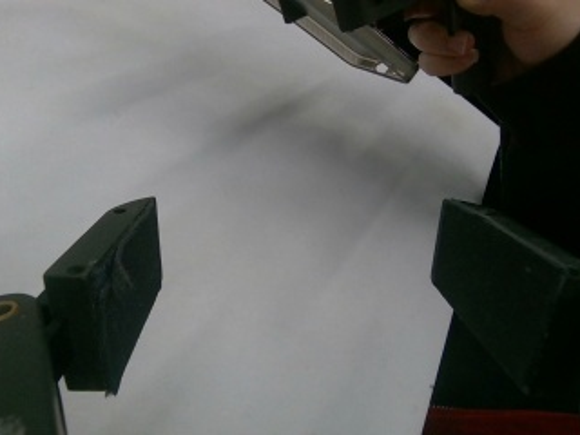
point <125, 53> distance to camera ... 27 cm
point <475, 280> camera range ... 9 cm
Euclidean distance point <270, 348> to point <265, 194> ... 10 cm
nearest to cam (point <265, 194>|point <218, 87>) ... point <265, 194>
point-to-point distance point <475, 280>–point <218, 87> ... 26 cm
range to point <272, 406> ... 18 cm
